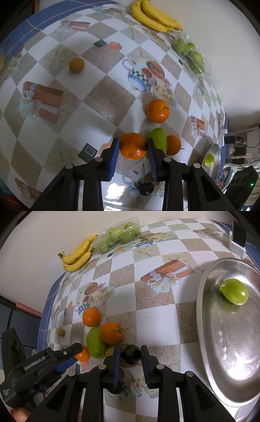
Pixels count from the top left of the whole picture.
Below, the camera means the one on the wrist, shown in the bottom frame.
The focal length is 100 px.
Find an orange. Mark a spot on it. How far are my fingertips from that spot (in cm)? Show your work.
Where the fingertips would meet: pixel (130, 350), depth ≈ 12.9 cm
Orange: pixel (111, 332), depth ≈ 14.5 cm
Forward = object depth − fingertip depth = 14.5 − 12.9 = 1.6 cm
Right of the fingertips ≈ -2.8 cm
Down from the fingertips ≈ -2.1 cm
Distance = √(forward² + right² + down²) = √(1.6² + (-2.8)² + (-2.1)²) = 3.8 cm
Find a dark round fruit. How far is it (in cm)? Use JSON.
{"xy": [131, 354], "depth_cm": 11.8}
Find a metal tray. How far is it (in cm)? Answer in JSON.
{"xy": [211, 340], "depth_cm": 9.6}
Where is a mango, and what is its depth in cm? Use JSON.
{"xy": [95, 342], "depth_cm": 15.1}
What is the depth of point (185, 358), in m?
0.11
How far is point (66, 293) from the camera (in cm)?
33.4
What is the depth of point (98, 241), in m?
0.27
